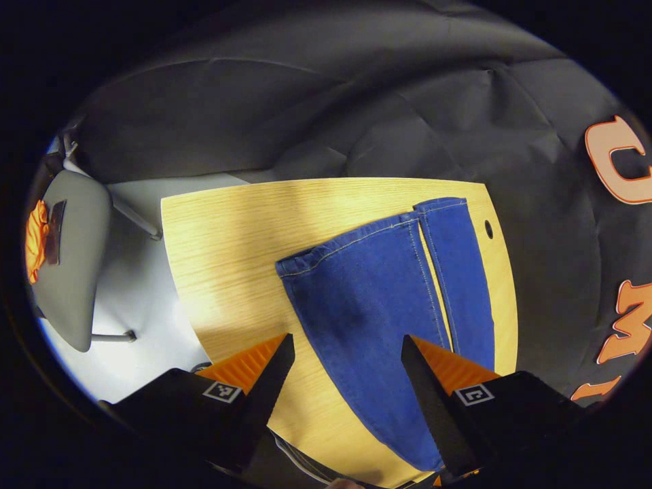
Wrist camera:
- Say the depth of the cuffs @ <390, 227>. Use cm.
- 26.6 cm.
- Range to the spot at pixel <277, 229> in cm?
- 19.3 cm.
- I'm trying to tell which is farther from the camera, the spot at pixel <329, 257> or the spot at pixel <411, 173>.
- The spot at pixel <411, 173>.
